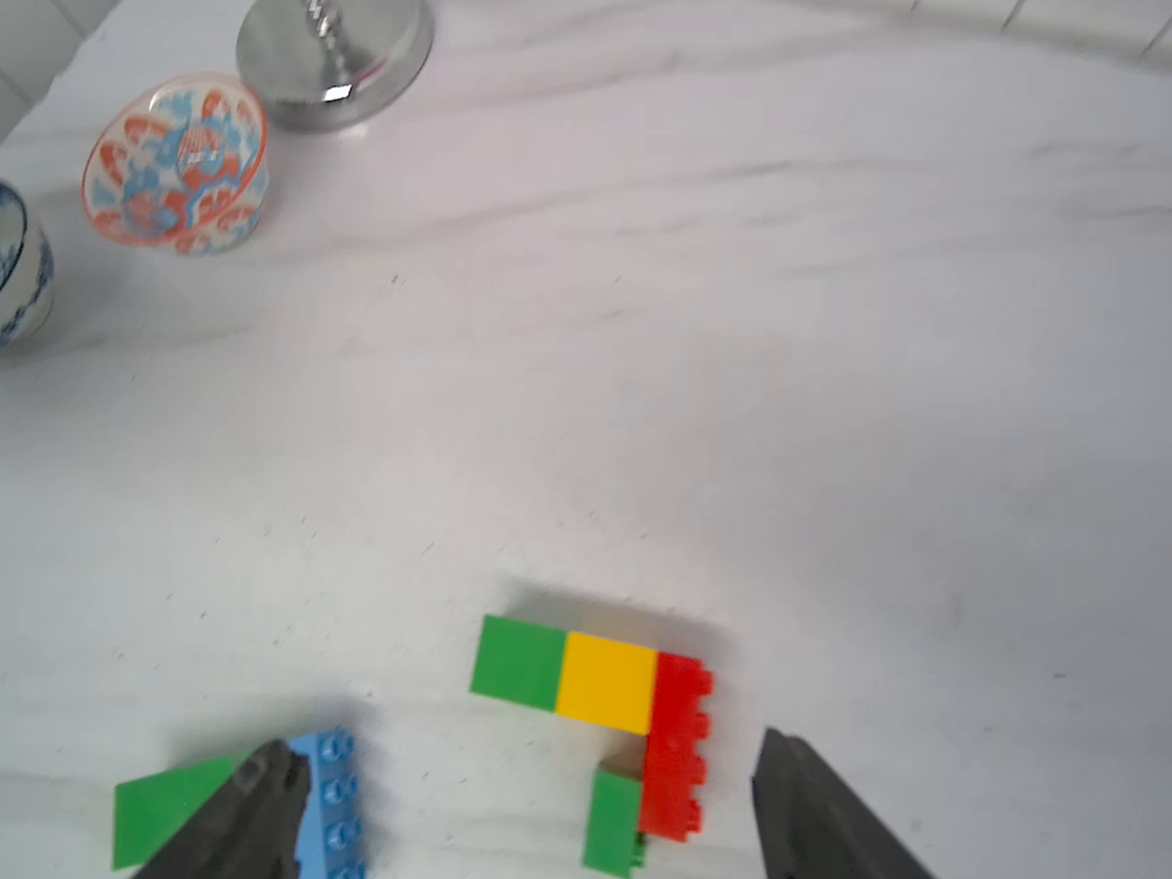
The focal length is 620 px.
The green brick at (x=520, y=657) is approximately 1.5 inches in width.
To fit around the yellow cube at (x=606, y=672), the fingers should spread 1.5 inches.
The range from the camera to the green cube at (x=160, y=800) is 10.7 inches.
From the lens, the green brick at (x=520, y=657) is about 10.7 inches away.
